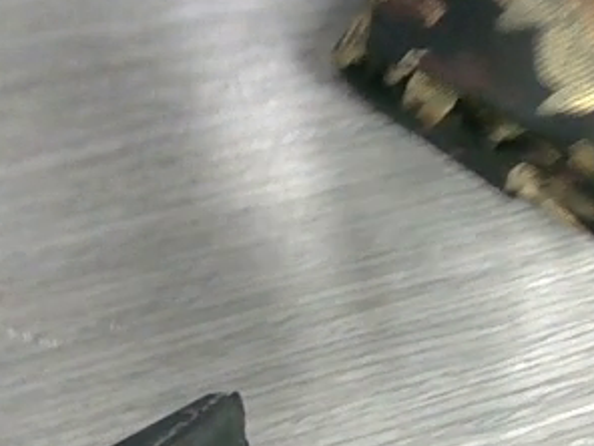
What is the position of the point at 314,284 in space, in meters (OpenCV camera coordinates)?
(0.005, 0.015, 0.210)

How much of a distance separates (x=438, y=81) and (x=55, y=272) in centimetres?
9.7

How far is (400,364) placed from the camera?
8.49 inches

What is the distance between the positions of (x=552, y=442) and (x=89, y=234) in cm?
12.8

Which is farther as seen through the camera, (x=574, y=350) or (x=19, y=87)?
(x=574, y=350)

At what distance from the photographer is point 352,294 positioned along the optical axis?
8.33 inches

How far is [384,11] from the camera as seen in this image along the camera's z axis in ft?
0.51

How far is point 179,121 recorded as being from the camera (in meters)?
0.20

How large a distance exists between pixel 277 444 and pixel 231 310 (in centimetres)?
3.5

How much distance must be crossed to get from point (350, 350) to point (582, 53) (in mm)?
98

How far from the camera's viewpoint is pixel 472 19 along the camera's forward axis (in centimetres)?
14.8

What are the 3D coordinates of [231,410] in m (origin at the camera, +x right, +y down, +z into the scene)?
(-0.010, 0.031, 0.145)

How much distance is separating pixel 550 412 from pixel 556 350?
17mm

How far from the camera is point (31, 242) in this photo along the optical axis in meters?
0.20

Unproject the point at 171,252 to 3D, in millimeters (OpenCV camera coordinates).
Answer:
(-27, 7, 205)

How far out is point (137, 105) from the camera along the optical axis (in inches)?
7.88

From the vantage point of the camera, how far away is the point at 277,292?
209 mm

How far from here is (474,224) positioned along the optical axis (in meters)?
0.21

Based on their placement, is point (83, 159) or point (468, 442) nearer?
point (83, 159)

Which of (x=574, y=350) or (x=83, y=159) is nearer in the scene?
(x=83, y=159)

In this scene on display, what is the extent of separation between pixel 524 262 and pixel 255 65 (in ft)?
0.27
